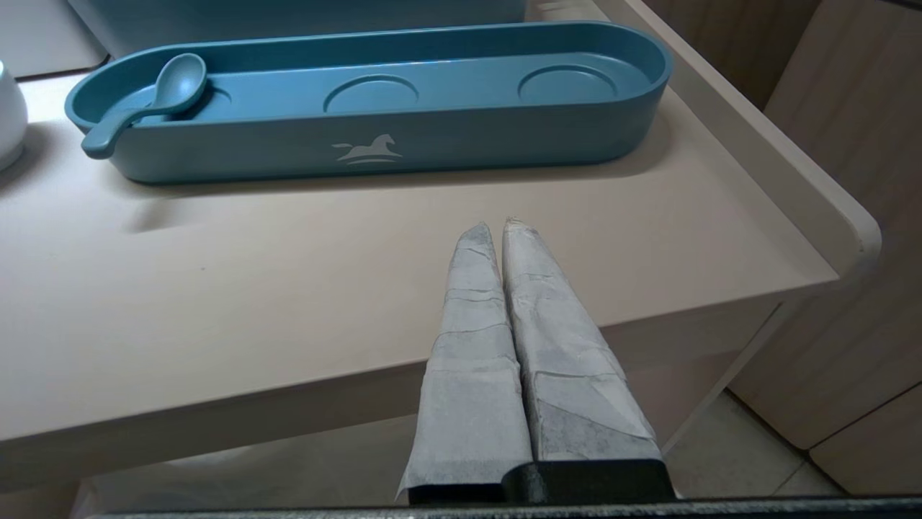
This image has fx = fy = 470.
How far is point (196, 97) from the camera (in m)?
0.346
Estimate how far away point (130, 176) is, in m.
0.328
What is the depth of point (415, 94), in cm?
34.3
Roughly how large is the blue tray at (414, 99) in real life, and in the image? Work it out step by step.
Actual size ≈ 38.3 cm
Opposite edges: (68, 116), (663, 88)
Apparent size = √((663 − 68)² + (116 − 88)²) = 596 px
